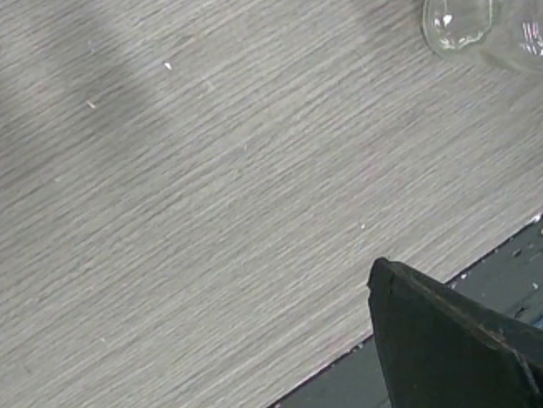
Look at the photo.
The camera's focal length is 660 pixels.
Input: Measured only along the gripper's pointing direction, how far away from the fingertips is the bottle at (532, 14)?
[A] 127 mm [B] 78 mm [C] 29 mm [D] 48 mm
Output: A
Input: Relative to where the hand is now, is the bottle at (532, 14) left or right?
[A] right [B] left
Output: A
